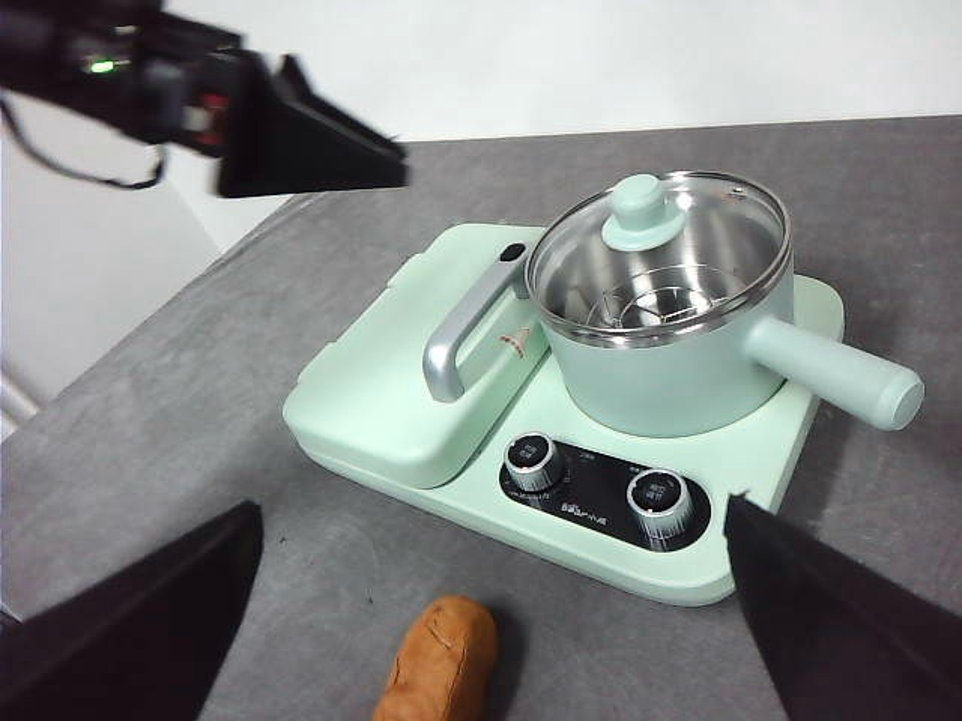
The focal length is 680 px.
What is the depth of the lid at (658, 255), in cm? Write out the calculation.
Actual span ≈ 15.3 cm
Endpoints: (533, 296), (786, 215)
Apparent span = √((786 − 533)² + (296 − 215)²) = 266 px
Depth = focal length × actual span / apparent span = 680 × 15.3 / 266 = 39.1 cm
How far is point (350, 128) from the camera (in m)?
0.33
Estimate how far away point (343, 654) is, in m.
0.45
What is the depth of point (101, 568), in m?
0.59
